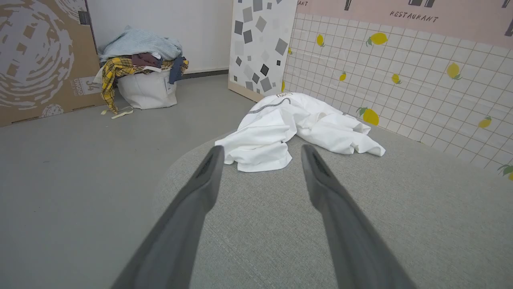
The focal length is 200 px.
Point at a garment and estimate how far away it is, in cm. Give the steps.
Location: (136, 41)
Edge pixels: (107, 43), (178, 42)
Size in the image = sqrt((178 - 107)^2 + (43 - 42)^2) = 71 px
Real size: about 40.3 cm
Depth = focal length * real size / size in the image = 200 * 40.3 / 71 = 113.5 cm
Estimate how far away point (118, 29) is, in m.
1.26
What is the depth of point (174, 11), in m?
1.45
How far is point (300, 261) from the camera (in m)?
0.22
